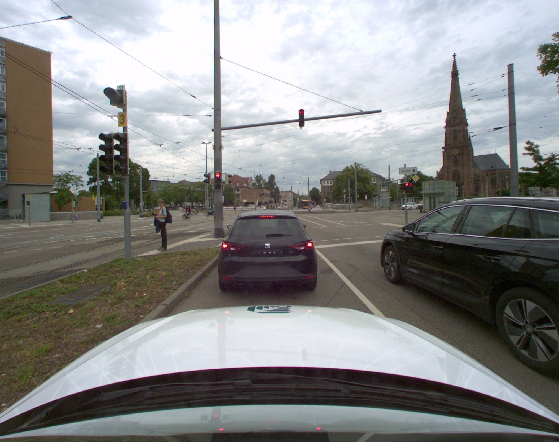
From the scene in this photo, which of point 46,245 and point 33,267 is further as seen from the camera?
point 46,245

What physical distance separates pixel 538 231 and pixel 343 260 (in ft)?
16.1

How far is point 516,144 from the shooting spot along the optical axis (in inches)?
704

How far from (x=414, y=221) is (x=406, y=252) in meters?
0.56

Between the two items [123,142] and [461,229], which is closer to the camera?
[461,229]

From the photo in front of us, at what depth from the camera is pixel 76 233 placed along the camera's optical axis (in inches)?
724

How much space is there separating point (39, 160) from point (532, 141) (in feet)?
269

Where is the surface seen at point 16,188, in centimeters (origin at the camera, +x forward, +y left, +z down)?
(5467, 5686, -696)

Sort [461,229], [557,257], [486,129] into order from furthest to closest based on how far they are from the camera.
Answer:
[486,129]
[461,229]
[557,257]

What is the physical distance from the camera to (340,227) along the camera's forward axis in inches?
759

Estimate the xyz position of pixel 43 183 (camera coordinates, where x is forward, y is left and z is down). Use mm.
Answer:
(57572, 53681, -8316)

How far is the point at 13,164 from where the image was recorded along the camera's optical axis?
53.8m

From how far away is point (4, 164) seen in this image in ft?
169

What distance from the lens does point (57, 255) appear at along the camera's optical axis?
9.24 meters

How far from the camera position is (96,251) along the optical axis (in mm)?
10084

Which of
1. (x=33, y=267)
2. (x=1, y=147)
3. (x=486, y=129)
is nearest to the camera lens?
(x=33, y=267)

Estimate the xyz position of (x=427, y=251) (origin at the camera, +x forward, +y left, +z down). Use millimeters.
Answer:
(4166, -2191, 443)

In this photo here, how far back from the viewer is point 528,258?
2764 millimetres

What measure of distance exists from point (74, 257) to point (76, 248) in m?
2.54

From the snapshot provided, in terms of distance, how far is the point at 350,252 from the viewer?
8.87 metres

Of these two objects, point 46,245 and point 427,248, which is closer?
point 427,248

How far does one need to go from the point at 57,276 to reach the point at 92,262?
63.4 inches

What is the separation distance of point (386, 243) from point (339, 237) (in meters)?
7.28
